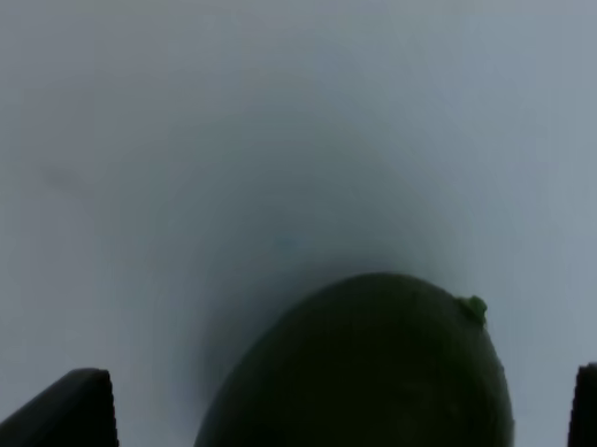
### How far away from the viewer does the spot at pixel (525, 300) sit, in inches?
6.4

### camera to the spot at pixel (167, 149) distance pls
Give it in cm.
15.6

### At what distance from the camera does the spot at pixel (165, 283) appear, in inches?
6.5

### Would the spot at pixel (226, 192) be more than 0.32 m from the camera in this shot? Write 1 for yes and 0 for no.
0

